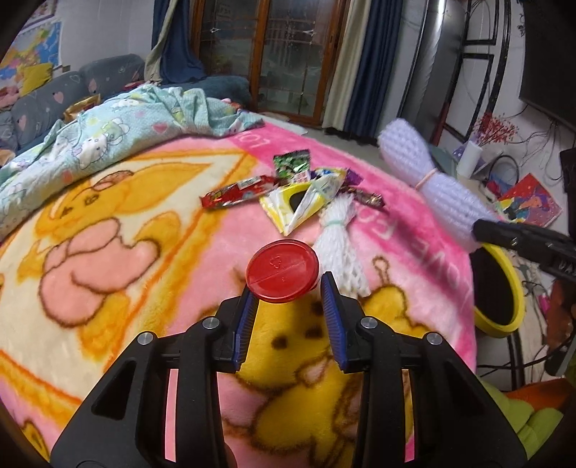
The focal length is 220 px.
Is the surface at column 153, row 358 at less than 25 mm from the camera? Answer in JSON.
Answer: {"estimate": false}
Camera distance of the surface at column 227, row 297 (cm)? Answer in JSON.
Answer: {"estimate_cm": 17.4}
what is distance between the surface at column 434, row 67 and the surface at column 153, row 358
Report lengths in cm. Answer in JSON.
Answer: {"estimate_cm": 205.5}
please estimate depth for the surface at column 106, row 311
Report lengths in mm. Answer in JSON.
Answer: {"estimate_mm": 137}
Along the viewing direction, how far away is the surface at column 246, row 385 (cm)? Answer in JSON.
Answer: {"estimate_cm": 12.4}
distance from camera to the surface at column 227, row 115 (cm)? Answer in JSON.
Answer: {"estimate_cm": 43.2}
